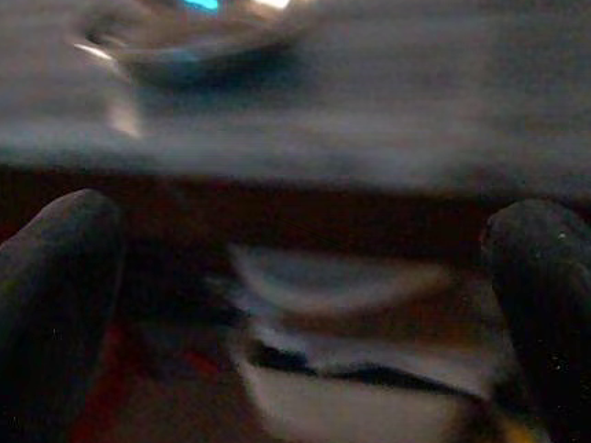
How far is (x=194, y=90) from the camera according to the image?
12.03 inches

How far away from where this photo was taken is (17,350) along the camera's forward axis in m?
0.063

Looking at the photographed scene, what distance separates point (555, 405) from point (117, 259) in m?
0.072

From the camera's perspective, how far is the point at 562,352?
82 mm

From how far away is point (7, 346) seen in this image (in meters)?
0.061

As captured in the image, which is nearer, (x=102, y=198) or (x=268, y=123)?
(x=102, y=198)

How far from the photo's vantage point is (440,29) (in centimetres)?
35.0

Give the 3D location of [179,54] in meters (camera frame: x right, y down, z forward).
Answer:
(-0.062, -0.089, 0.290)

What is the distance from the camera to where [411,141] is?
256 millimetres

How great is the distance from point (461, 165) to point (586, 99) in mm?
85

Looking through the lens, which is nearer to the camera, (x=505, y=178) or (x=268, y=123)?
(x=505, y=178)

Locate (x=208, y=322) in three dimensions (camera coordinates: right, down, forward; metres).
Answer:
(-0.141, 0.161, 0.894)

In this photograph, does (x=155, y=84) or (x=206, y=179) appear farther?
(x=155, y=84)

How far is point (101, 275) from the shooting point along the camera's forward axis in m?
0.087

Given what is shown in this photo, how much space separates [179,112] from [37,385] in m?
0.239

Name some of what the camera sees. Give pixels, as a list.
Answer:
- white box (356, 396)

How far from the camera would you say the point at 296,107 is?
28.6 cm

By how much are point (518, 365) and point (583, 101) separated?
0.725ft
